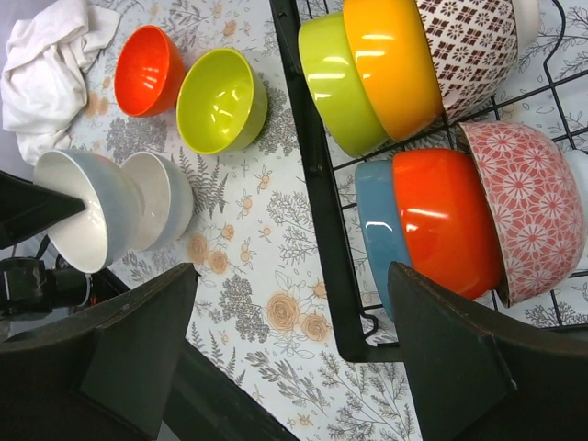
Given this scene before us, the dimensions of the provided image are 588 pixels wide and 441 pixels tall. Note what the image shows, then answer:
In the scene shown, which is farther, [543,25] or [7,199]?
[7,199]

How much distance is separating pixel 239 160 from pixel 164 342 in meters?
0.331

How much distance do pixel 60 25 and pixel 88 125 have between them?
6.30 inches

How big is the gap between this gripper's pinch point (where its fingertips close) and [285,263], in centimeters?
23.6

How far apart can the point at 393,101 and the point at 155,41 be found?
360mm

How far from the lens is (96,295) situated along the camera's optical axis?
56.6 centimetres

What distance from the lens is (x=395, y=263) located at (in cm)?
14.1

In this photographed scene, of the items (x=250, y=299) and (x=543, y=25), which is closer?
(x=543, y=25)

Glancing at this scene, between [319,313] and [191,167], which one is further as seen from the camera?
[191,167]

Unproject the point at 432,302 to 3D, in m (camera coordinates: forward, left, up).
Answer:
(0.100, -0.038, -0.022)

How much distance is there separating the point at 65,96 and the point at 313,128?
514 mm

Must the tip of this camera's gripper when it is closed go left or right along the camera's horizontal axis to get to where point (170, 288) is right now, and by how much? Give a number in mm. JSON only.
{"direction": "left", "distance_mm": 40}

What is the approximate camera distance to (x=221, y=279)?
433 millimetres

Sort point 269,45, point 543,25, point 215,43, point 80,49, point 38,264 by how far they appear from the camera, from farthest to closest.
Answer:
point 80,49 > point 38,264 > point 215,43 > point 269,45 > point 543,25

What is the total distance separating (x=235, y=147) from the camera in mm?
380

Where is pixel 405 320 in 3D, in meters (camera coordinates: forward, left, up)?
(0.124, -0.038, -0.033)

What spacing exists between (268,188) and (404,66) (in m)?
0.213

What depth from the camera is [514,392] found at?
2.46 inches

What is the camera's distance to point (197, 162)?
46.3 cm

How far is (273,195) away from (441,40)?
23.5 cm

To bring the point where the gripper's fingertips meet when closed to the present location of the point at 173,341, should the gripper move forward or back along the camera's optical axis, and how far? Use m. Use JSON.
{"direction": "back", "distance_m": 0.028}

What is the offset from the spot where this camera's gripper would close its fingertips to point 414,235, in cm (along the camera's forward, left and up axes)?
(4.9, -6.7, 1.3)

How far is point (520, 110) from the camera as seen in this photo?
0.895ft

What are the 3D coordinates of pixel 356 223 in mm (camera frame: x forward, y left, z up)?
(341, -59, 1)

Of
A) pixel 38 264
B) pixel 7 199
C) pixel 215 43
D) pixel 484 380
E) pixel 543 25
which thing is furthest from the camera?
pixel 38 264

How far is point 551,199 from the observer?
0.553ft

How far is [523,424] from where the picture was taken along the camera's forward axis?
64mm
